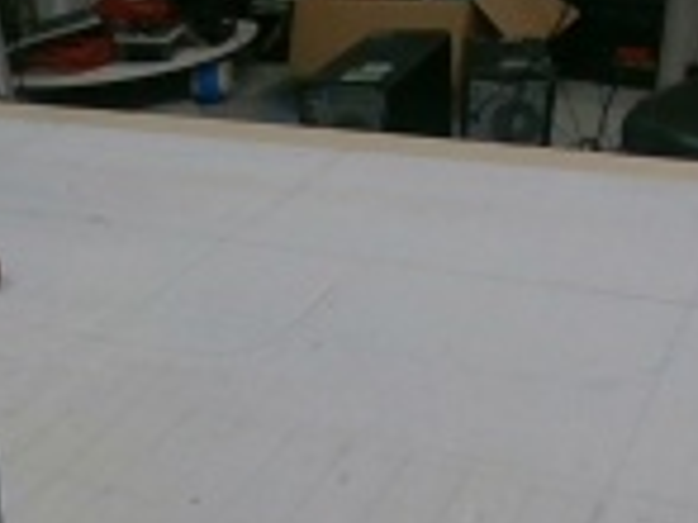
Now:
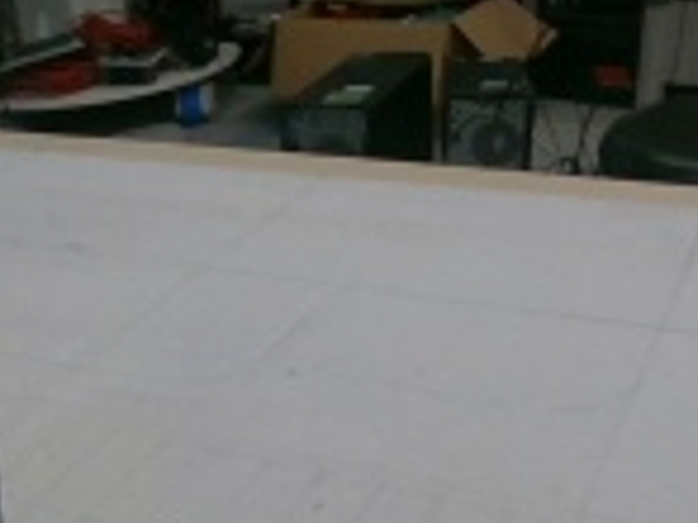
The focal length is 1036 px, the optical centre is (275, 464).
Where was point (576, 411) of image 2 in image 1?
[605, 386]
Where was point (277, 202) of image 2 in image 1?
[300, 175]
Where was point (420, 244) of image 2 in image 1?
[445, 219]
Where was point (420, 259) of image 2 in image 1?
[445, 233]
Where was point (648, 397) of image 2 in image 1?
[677, 373]
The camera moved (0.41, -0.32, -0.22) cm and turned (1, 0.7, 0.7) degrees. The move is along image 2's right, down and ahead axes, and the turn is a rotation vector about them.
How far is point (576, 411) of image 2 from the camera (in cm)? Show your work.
Same point in image 1: (605, 386)
Lens distortion: small
Corrected for the turn = (605, 386) rotated by (-1, -0.7, -0.7) degrees = (590, 400)
Shift in x = 590 - 576 = 14 px
Pixels from centre = 590 - 275 = 315 px
Depth = (focal length × move right - pixels from centre × move ahead) / shift = (1036 × 0.41 - 315 × (-0.22)) / 14 = (424.76 - (-69.3)) / 14 = 494.06 / 14 = 35.3 cm
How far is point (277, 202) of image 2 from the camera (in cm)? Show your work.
Same point in image 1: (300, 175)
Lens distortion: small
Corrected for the turn = (300, 175) rotated by (-1, -0.7, -0.7) degrees = (284, 194)
Shift in y = 194 - 202 = -8 px, too small to triangulate
Depth by eye ≈ 53.7 cm
